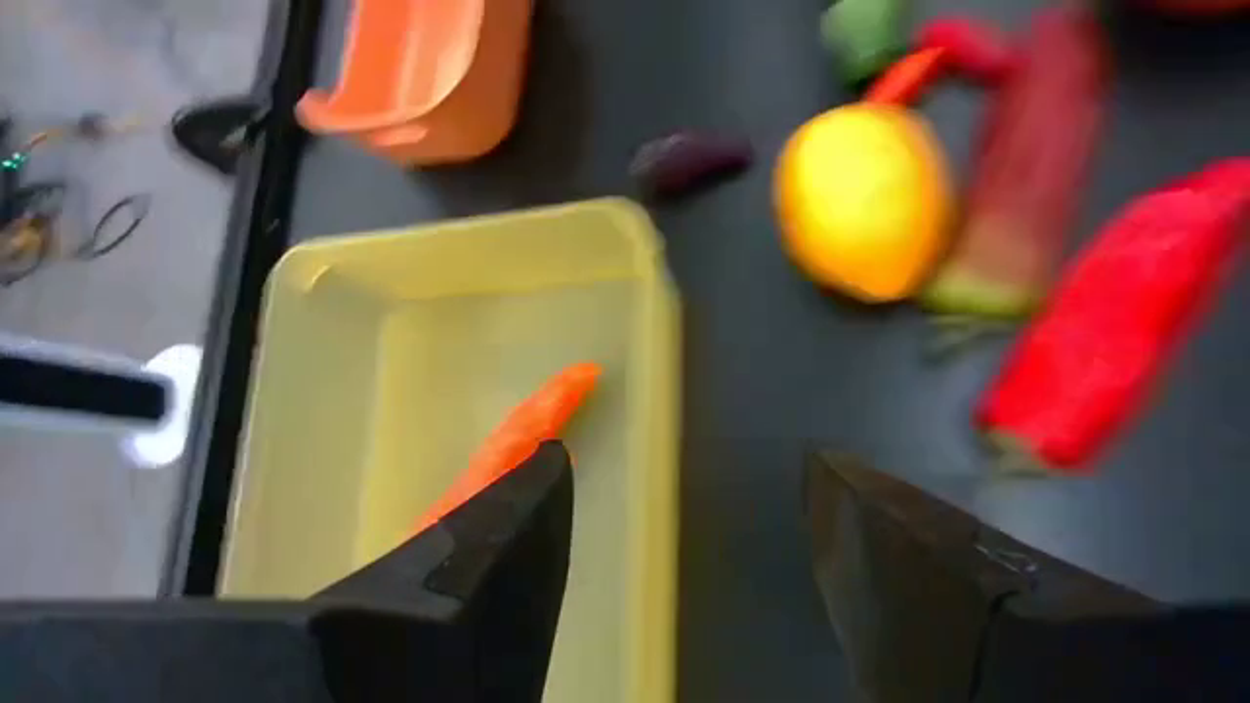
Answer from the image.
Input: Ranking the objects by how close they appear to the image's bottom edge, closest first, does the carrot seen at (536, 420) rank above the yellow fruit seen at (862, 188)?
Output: yes
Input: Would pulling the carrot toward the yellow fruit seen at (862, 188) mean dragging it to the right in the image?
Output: yes
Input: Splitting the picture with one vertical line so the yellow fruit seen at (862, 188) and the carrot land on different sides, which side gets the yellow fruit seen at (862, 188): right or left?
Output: right
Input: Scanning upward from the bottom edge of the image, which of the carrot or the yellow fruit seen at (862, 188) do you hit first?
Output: the carrot
